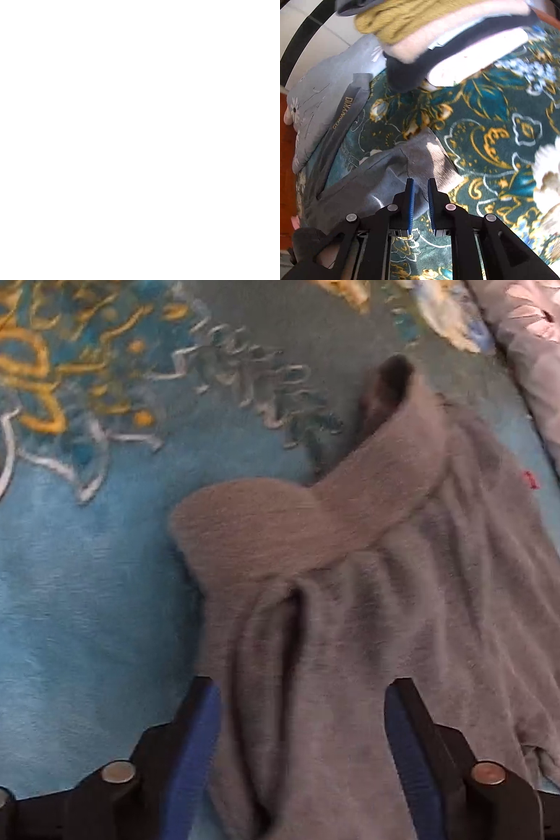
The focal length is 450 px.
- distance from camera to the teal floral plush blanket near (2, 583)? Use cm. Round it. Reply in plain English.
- From where the picture was taken, the teal floral plush blanket near (2, 583) is about 14 cm away.
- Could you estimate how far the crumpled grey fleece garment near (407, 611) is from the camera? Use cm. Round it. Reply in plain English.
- The z-distance from the camera to the crumpled grey fleece garment near (407, 611) is 20 cm.
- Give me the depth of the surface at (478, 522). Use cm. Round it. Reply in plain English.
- The range from the camera to the surface at (478, 522) is 24 cm.
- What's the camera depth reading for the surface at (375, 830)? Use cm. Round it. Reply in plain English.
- The camera is separated from the surface at (375, 830) by 18 cm.
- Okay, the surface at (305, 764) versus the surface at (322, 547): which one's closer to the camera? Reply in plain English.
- Of the surface at (305, 764) and the surface at (322, 547), nearest the camera position is the surface at (305, 764).
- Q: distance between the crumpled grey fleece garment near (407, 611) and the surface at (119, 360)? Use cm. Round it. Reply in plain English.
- The crumpled grey fleece garment near (407, 611) and the surface at (119, 360) are 18 cm apart.
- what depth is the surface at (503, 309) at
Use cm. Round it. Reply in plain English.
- In camera coordinates, the surface at (503, 309) has a depth of 46 cm.
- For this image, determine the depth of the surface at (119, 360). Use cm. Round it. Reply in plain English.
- The camera sees the surface at (119, 360) at a depth of 18 cm.
